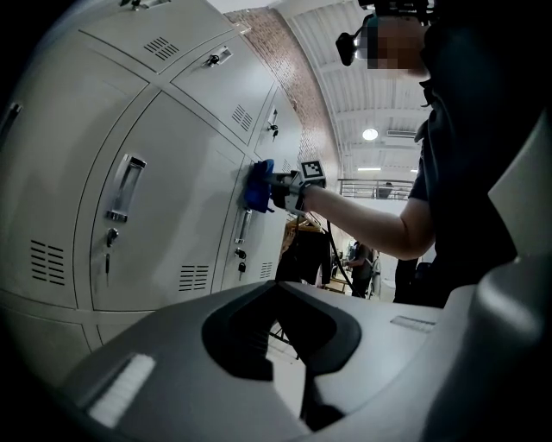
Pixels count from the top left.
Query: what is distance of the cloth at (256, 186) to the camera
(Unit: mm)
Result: 375 millimeters
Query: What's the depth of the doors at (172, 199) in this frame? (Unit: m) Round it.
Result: 0.20 meters
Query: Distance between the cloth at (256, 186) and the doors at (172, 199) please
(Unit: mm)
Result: 227 millimeters
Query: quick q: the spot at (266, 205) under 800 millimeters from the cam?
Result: Yes
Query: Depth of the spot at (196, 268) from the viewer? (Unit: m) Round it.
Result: 0.25 meters
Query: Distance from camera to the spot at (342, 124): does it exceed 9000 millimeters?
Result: No
